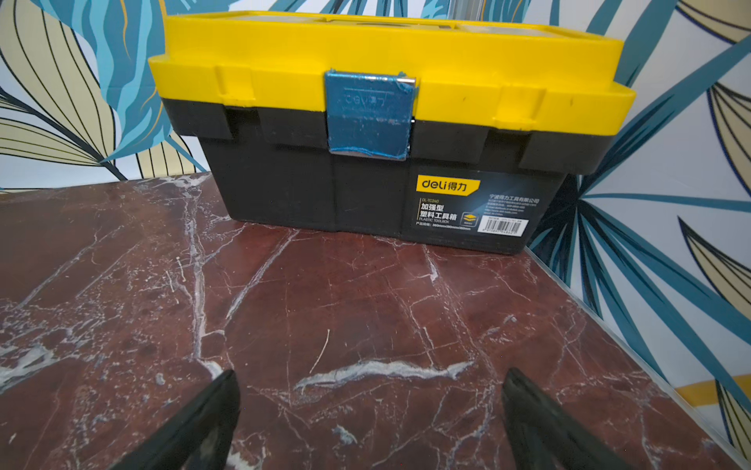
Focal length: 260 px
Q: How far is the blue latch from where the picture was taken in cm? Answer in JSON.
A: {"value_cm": 20.1}
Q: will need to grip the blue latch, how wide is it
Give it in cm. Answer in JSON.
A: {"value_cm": 6.5}
